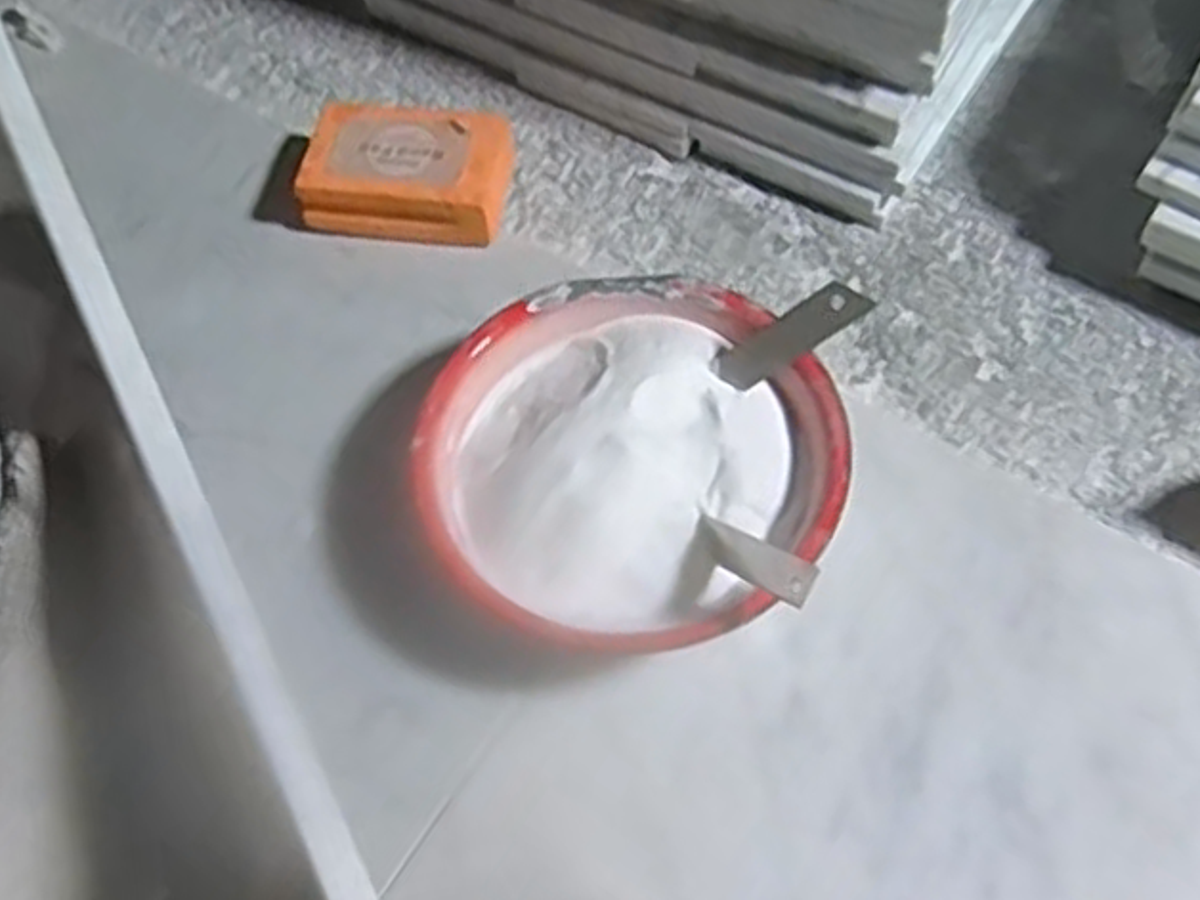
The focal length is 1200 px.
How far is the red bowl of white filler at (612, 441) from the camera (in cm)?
49.5
